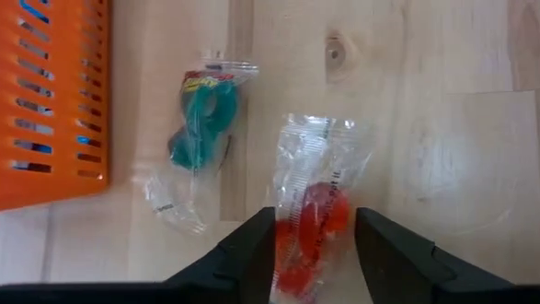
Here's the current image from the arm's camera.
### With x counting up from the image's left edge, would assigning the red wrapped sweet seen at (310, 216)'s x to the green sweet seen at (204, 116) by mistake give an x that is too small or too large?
Too large.

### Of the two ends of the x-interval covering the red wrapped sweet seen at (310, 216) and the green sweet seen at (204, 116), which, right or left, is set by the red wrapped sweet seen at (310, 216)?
Right.

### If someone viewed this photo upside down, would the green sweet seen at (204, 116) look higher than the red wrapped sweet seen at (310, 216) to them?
No.

